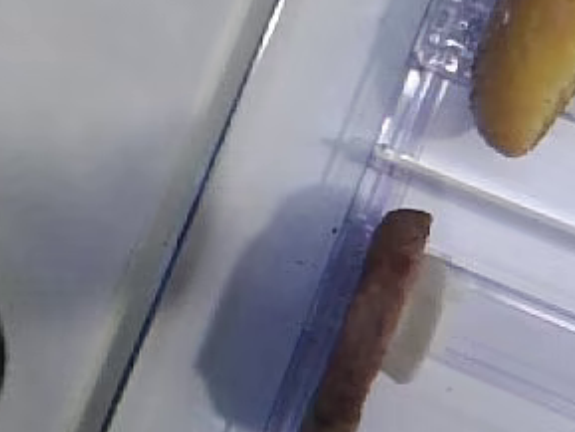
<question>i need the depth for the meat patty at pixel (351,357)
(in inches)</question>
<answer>10.6 in.</answer>
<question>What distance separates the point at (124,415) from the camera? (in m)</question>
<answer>0.377 m.</answer>
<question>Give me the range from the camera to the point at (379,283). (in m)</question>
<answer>0.274 m.</answer>
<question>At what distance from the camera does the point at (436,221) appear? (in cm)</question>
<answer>35.6 cm.</answer>
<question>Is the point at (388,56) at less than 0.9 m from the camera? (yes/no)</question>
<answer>Yes.</answer>
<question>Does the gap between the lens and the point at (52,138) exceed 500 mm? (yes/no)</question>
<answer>No.</answer>
